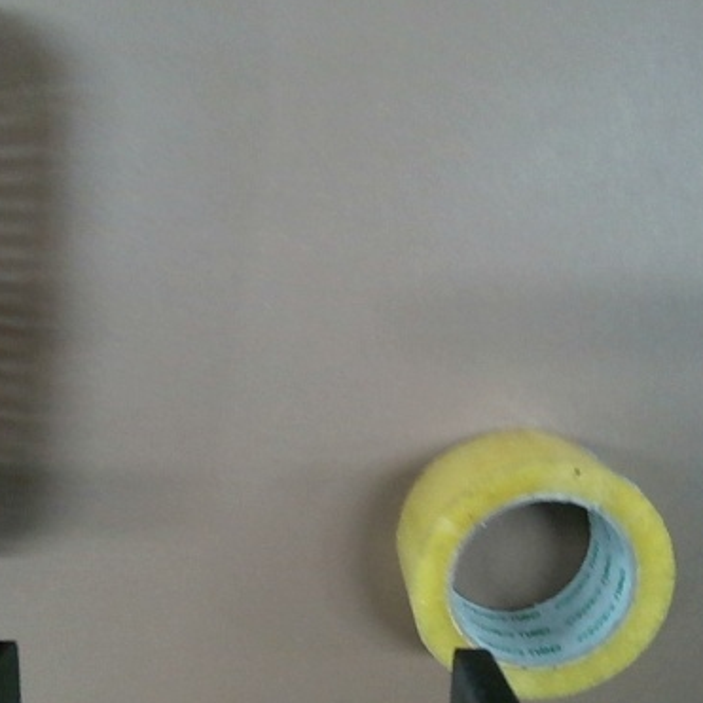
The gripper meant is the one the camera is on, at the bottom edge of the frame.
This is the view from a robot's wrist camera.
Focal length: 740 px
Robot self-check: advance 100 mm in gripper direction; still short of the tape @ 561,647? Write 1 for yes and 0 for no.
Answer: 1
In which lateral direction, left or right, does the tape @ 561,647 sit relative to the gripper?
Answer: My answer: right.
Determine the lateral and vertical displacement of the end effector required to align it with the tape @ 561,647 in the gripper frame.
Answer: It's 134 mm right and 57 mm down.
